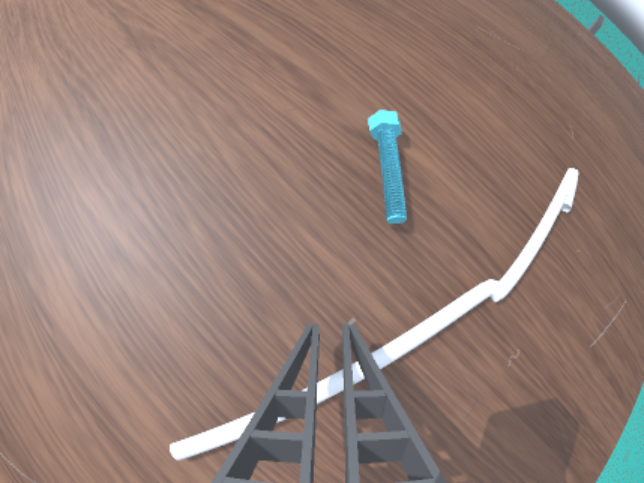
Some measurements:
Q1. Along the viewing direction, how far away is the bolt at column 391, row 167 (inches)? Leave out the unit.
A1. 4.8

Q2. So which is further, the point at column 66, row 9 or the point at column 449, row 240?
A2. point at column 66, row 9

Q3. I'm trying to figure out if the point at column 457, row 149 or the point at column 218, row 261 is closer to the camera. Which?
A3. point at column 218, row 261

Q4. What is the true 3D distance from the bolt at column 391, row 167 to the point at column 264, row 173 (inches)? Leave out the unit.
A4. 1.9

Q5. How far into the scene is the point at column 470, row 254, counting from the camera (inches)? Leave out the unit.
A5. 4.9

Q6. Has the point at column 481, row 360 got more than 7 inches of space between it and the camera?
A6. No

Q7. From the point at column 218, row 261, how far is the point at column 457, row 149 (inches)? Leave out the unit.
A7. 4.6

Q8. the depth at the point at column 264, row 173 (inches)? Leave out the unit.
A8. 4.9

